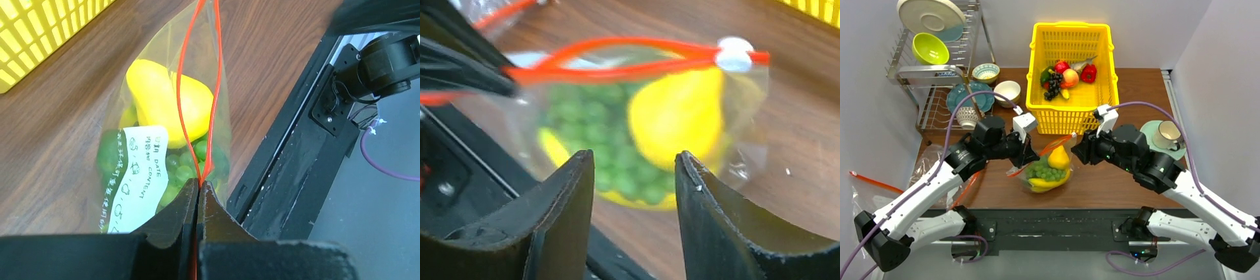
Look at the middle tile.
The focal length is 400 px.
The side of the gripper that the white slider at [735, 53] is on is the right.
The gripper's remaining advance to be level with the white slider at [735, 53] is 5cm.
